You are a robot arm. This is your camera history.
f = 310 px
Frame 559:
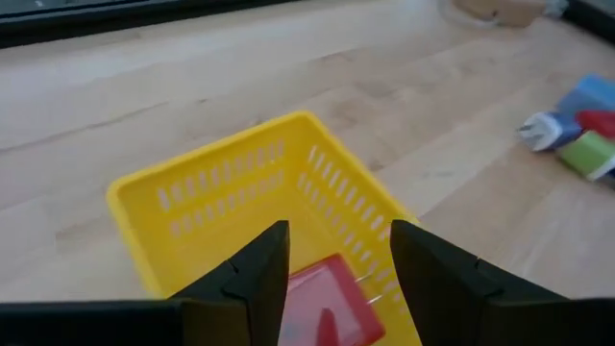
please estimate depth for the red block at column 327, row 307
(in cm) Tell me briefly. Depth: 14.4cm.
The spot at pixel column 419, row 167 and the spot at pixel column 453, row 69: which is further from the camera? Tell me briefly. The spot at pixel column 453, row 69, by depth.
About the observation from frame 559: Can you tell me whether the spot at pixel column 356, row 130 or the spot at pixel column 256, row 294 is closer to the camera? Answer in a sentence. It looks like the spot at pixel column 256, row 294 is nearer.
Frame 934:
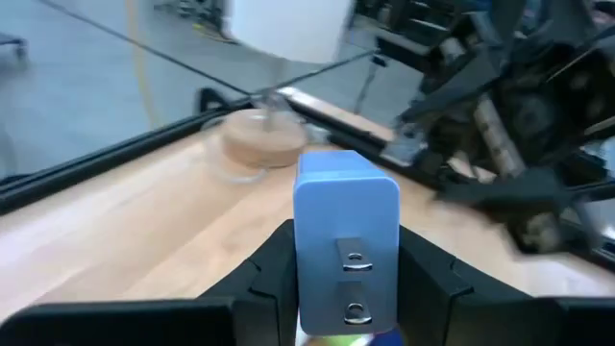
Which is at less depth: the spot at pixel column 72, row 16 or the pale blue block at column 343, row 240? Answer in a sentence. Pretty sure it's the pale blue block at column 343, row 240.
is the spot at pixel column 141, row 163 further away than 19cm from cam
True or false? True.
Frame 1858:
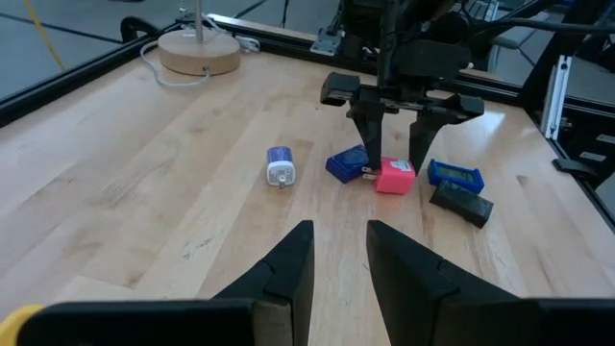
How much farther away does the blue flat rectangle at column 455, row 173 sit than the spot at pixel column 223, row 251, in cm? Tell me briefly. I'd say 10.9cm.
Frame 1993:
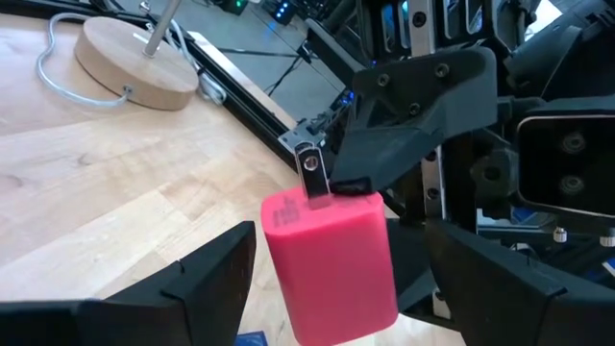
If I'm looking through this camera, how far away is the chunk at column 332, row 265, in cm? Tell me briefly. It's about 8.4cm away.
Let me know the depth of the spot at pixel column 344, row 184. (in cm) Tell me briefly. That's 9.0cm.
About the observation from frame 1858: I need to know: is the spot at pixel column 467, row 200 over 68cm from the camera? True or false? False.
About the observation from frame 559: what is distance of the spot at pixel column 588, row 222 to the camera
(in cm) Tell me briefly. Around 25.0cm.
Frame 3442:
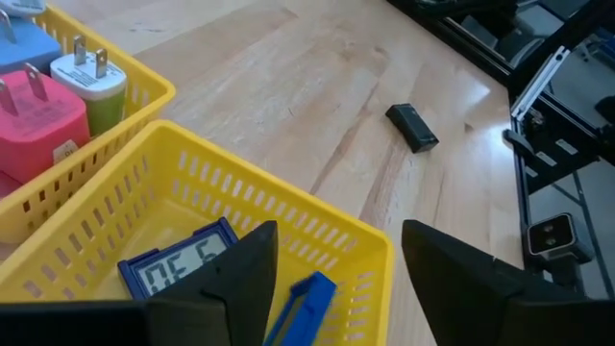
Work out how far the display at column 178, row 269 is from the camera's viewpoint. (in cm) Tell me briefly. 17.1cm.
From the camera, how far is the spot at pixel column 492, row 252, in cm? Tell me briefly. Close to 31.6cm.
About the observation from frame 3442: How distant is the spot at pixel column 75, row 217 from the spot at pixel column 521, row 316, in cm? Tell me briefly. Around 15.5cm.
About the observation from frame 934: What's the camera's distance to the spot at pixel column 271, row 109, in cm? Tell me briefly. I'd estimate 50.1cm.
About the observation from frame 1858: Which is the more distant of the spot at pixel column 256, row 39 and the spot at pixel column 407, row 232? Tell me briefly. The spot at pixel column 256, row 39 sits farther back.
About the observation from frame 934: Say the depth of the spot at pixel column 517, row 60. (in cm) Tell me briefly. I'd say 21.7cm.
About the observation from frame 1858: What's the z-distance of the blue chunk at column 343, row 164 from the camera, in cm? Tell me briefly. It's about 36.3cm away.
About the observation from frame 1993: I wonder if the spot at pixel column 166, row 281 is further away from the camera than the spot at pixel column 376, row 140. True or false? False.
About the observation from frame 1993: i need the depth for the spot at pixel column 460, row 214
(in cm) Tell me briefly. Close to 15.4cm.
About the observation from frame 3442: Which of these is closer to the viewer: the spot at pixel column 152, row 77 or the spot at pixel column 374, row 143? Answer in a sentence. The closer one is the spot at pixel column 152, row 77.
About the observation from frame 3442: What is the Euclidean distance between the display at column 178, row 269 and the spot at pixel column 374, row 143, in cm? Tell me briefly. My estimate is 23.4cm.
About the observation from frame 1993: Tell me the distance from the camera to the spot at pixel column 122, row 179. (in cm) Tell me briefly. 27.9cm.
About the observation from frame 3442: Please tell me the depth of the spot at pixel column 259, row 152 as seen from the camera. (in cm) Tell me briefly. It's 26.0cm away.
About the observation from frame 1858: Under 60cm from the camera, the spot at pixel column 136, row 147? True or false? True.
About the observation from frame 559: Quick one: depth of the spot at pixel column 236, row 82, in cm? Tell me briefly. I'd estimate 27.7cm.
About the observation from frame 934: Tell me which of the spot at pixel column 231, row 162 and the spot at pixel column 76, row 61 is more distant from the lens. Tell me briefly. The spot at pixel column 76, row 61, I'd say.
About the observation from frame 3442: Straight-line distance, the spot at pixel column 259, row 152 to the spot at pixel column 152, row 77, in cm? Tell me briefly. Estimated: 10.1cm.
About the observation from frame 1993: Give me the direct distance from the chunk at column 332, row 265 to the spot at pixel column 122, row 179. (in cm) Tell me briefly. I get 26.4cm.
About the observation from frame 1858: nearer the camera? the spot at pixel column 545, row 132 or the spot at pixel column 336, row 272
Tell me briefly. I'd say the spot at pixel column 336, row 272.
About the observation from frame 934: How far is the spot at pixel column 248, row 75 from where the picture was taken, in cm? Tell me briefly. About 328.3cm.
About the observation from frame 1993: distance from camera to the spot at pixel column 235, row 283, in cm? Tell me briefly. I'd say 8.6cm.
